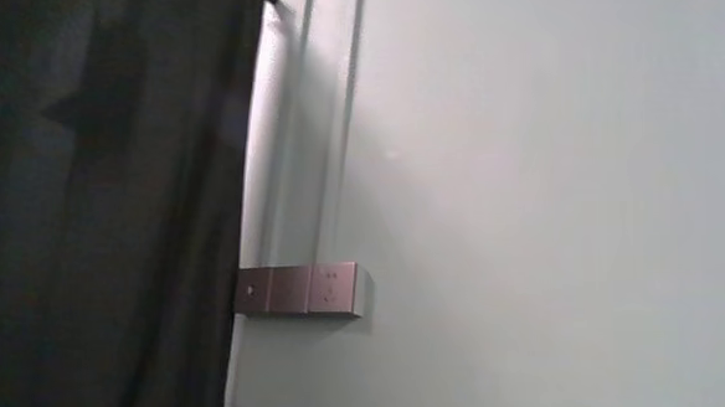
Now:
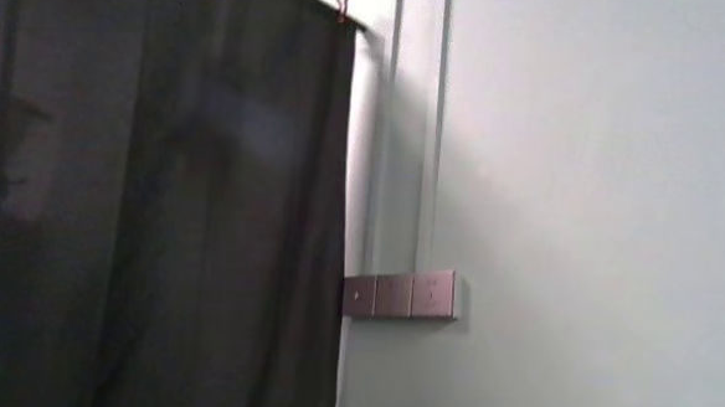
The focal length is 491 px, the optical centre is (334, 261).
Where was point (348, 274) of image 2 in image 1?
[243, 266]
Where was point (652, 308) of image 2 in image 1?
[561, 304]
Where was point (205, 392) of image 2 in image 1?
[58, 400]
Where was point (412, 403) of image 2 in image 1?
out of view
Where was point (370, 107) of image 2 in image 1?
[277, 83]
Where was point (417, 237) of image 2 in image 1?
[320, 226]
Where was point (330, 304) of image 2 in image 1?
[221, 299]
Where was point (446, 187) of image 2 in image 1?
[352, 172]
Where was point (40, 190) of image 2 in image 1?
out of view
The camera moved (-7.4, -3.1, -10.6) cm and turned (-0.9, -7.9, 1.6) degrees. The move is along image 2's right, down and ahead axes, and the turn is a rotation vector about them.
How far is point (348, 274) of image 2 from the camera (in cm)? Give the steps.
Same point in image 1: (243, 266)
Lens distortion: small
Corrected for the turn = (243, 266) rotated by (0.9, 7.9, -1.6) degrees = (312, 260)
Disparity in x = 312 − 348 = -36 px
Pixels from centre = 312 − 334 = -22 px
Depth = (focal length × move right − pixels from centre × move ahead) ÷ disparity = (491 × (-7.4) − (-22) × (-10.6)) ÷ (-36) = (-3633.4 − 233.2) ÷ (-36) = -3866.6 ÷ (-36) = 107.4 cm
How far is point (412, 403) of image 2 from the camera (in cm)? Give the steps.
Same point in image 1: out of view, so can't triangulate
Estimated depth ≈ 95.0 cm
